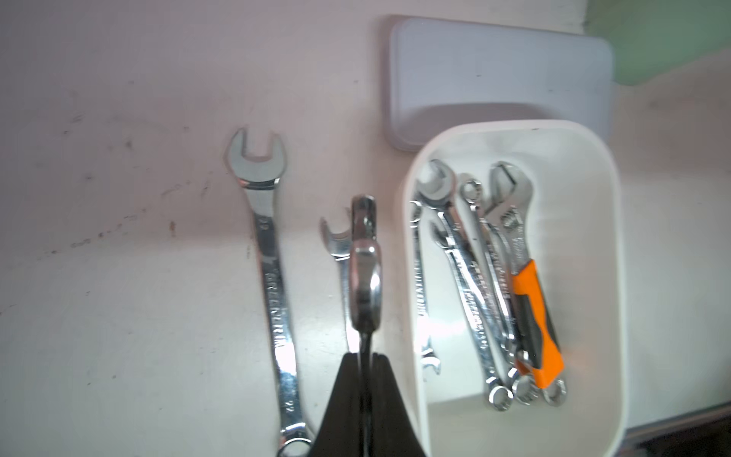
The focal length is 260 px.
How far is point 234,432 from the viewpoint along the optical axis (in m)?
0.206

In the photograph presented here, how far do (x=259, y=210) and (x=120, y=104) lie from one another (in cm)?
12.1

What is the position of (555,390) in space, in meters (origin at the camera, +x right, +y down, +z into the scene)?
(0.174, 0.142, 0.234)

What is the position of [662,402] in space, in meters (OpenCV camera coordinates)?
(0.325, 0.182, 0.279)

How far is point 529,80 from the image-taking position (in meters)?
0.209

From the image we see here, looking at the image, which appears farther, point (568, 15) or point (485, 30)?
point (568, 15)

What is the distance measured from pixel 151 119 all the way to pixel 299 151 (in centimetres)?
10.9

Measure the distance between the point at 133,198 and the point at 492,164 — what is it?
29.2 cm

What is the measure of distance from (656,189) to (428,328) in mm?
279

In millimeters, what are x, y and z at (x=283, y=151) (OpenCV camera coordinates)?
(-65, -54, 203)

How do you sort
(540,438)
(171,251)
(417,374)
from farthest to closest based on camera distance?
(540,438) > (171,251) > (417,374)

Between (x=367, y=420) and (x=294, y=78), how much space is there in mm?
218

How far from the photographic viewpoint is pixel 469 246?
0.752 feet

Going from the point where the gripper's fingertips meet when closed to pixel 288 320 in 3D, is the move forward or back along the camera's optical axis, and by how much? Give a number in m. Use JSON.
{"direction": "forward", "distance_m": 0.114}

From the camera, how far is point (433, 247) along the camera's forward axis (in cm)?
22.9

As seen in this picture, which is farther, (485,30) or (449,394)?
(449,394)

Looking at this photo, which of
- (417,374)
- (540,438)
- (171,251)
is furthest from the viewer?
(540,438)

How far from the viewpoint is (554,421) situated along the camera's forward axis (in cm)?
22.4

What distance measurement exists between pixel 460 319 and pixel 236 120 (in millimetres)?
249

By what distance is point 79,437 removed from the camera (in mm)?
188

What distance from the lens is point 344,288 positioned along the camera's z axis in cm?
21.6

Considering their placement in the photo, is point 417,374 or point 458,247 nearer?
point 417,374

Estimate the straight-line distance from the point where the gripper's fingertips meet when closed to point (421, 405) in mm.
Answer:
98

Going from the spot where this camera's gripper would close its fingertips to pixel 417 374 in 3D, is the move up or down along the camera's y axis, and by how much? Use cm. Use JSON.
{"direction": "down", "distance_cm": 4.0}

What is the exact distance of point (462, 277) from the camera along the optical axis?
23.2 centimetres

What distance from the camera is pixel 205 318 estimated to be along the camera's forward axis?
19.9 cm

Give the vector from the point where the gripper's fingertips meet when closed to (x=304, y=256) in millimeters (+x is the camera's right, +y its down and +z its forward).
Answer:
(-51, -27, 115)
